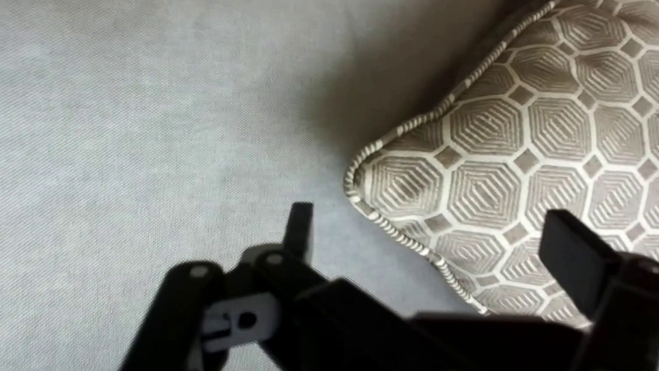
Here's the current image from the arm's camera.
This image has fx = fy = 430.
Question: How far apart are the surface at (581, 199) and the surface at (655, 27) in real space, point to point, in cm? No need to be exact.
Answer: Roughly 16 centimetres.

Question: How far apart are the surface at (121, 37) and the surface at (438, 153) in real space, point to point, in cm? No need to be exact.
Answer: Roughly 20 centimetres.

Question: How far apart are the surface at (154, 67) and the surface at (520, 186) in real space, point to point, in cm? No need to be exact.
Answer: Roughly 23 centimetres.

Question: The surface at (581, 199) — depth, in cm? No need to be exact.
Answer: Looks like 27 centimetres.

